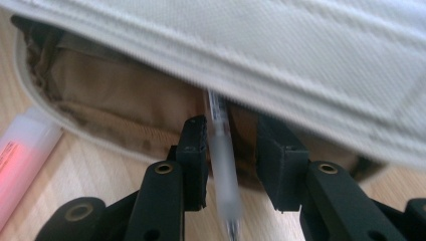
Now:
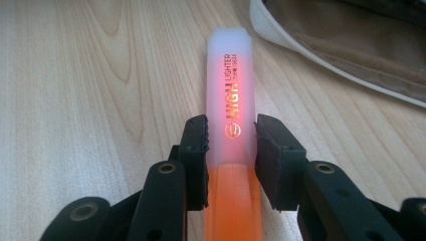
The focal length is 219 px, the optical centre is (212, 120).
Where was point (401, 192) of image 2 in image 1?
out of view
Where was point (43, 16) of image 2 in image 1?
out of view
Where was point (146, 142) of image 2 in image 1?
out of view
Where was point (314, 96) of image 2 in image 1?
[92, 174]
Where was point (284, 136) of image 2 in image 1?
on the gripper
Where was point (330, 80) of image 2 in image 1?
[110, 154]
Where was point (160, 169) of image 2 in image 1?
on the gripper
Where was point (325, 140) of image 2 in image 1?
hidden
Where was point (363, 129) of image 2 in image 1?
hidden
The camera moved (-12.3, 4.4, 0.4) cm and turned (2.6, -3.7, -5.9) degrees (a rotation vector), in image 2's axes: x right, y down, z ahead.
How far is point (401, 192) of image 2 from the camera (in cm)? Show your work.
In image 1: out of view, so can't triangulate
Estimated depth ≈ 10.5 cm
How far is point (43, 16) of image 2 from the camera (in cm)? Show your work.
In image 1: out of view, so can't triangulate
Estimated depth ≈ 15.3 cm
